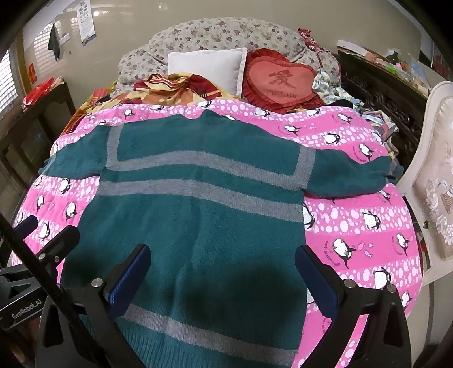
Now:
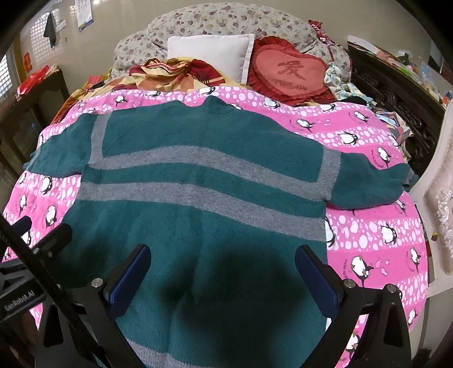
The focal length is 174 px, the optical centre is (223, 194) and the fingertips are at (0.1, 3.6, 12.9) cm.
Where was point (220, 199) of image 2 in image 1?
[214, 190]
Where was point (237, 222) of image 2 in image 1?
[227, 207]
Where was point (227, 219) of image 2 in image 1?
[219, 204]
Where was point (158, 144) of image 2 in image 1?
[165, 149]
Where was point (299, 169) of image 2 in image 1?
[278, 165]
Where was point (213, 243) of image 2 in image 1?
[209, 222]
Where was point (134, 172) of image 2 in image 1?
[146, 172]
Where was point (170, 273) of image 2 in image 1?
[175, 248]
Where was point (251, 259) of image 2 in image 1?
[239, 234]
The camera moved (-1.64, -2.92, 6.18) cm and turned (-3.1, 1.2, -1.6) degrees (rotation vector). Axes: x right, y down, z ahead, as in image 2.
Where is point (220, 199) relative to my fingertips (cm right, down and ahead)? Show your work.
Match in image 1: (214, 190)
Lens distortion: small
Without the rotation = (214, 190) rotated by (3.1, -1.2, 1.6) degrees = (211, 180)
Disparity in y = 180 - 199 = -19 px
Pixels from centre = 180 - 194 = -14 px
Depth = (focal length * move down - pixels from centre * move ahead) / disparity = (174 * (-2.92) - (-14) * 6.18) / (-19) = (-508.08 - (-86.52)) / (-19) = -421.56 / (-19) = 22.2 cm
Right of the camera = (x - centre x) * depth / focal length = (220 - 223) * 22.2 / 174 = -0.4 cm
Down from the camera = (y - centre y) * depth / focal length = (199 - 194) * 22.2 / 174 = 0.6 cm
From the fingertips = (right, down, depth) - fingertips = (-0.4, 0.6, 22.2) - (0.1, 3.6, 12.9) = (-0.5, -3.0, 9.3) cm
Between the fingers? no
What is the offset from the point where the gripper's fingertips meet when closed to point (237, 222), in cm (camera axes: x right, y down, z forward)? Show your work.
Match in image 1: (227, 207)
Lens distortion: small
Without the rotation = (227, 207) rotated by (3.1, -1.2, 1.6) degrees = (223, 198)
Disparity in y = 198 - 222 = -24 px
Pixels from centre = 198 - 194 = 4 px
Depth = (focal length * move down - pixels from centre * move ahead) / disparity = (174 * (-2.92) - 4 * 6.18) / (-24) = (-508.08 - 24.72) / (-24) = -532.8 / (-24) = 22.2 cm
Right of the camera = (x - centre x) * depth / focal length = (237 - 223) * 22.2 / 174 = 1.8 cm
Down from the camera = (y - centre y) * depth / focal length = (222 - 194) * 22.2 / 174 = 3.6 cm
From the fingertips = (right, down, depth) - fingertips = (1.8, 3.6, 22.2) - (0.1, 3.6, 12.9) = (1.7, 0.0, 9.3) cm
Between the fingers? no
